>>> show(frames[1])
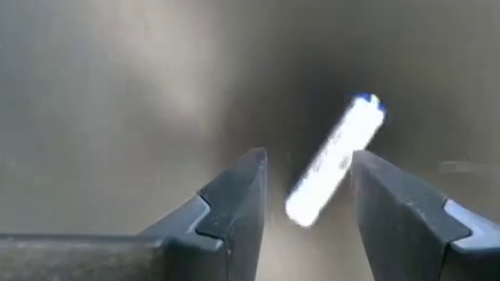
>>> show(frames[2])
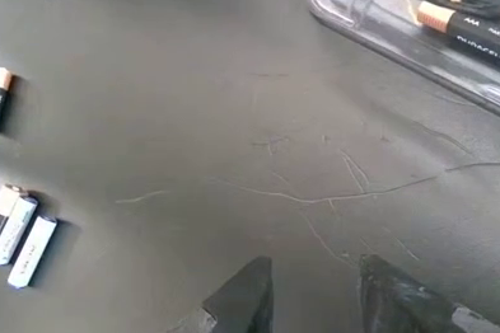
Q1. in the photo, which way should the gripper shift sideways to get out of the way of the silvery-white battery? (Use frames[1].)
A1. left

